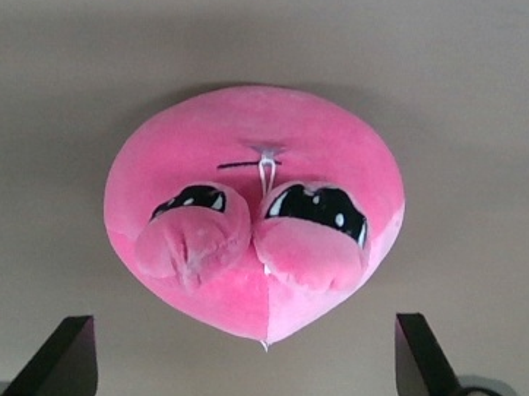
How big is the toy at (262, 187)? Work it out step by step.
True size ≈ 14.8 cm
Edges: (181, 310), (321, 100)
Size in pixels = √((321 − 181)² + (310 − 100)²) = 252 px
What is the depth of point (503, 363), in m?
0.478
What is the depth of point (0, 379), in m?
0.496
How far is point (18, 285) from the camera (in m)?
0.469
